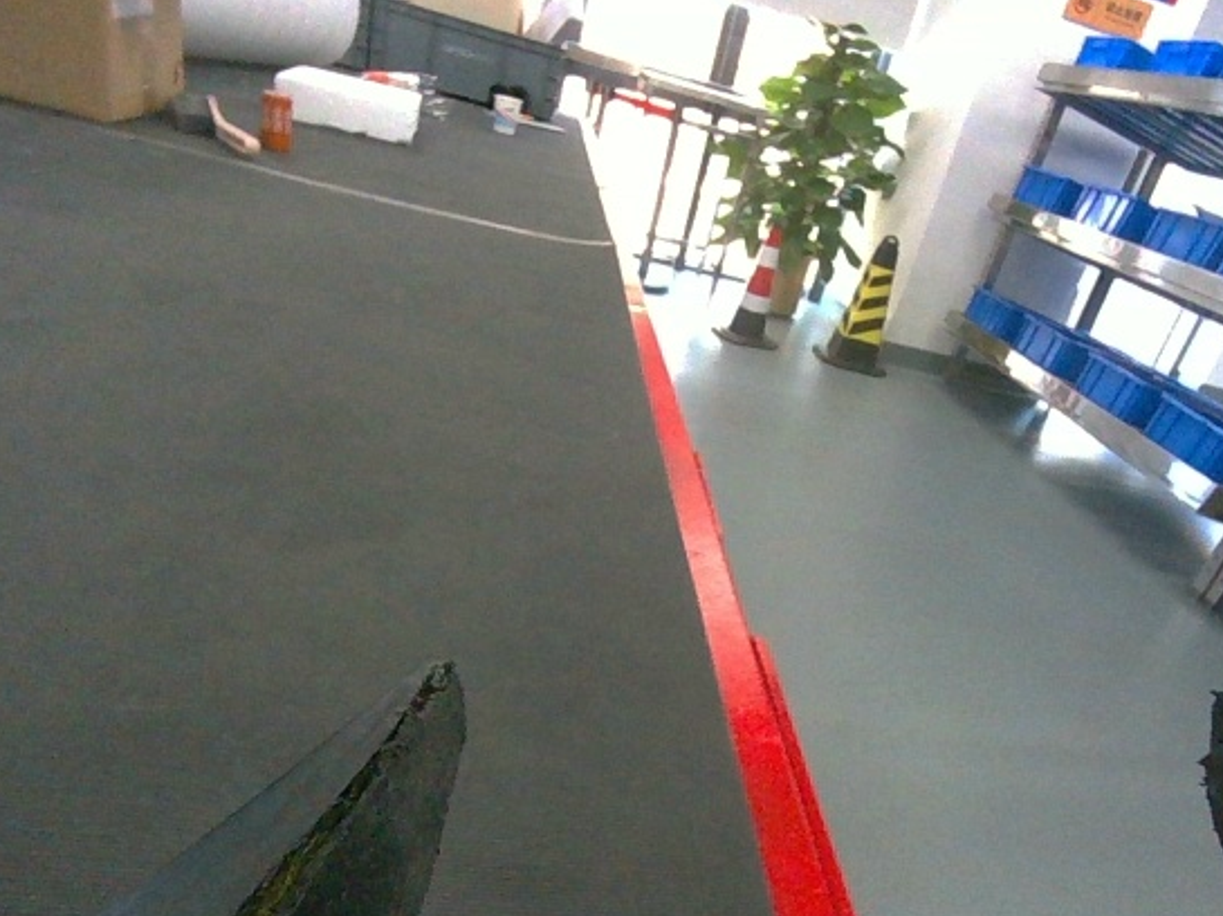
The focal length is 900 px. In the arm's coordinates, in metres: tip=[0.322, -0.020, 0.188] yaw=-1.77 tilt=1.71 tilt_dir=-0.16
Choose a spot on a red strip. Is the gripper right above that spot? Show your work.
Red strip: at (732, 638)
Spot straight below the gripper: below the picture
Offset right in the picture ~ 0.059 m
Offset up in the picture ~ 0.396 m
Picture right, in the arm's axes = (cos(yaw), sin(yaw)) = (cos(-1.77), sin(-1.77)) = (-0.198, -0.980)
Picture up, in the arm's axes = (-sin(yaw), cos(yaw)) = (0.980, -0.198)
Move = offset right * picture right + offset up * picture up = 0.059 * (-0.198, -0.980) + 0.396 * (0.980, -0.198) = (0.376, -0.136) m
Target = tip + move = (0.322, -0.020) + (0.376, -0.136) = (0.698, -0.156) m
Distance to move = sqrt(0.376**2 + (-0.136)**2) = 0.400 m
Lined up (within 0.02 m)? 0.400 >= 0.02, so no
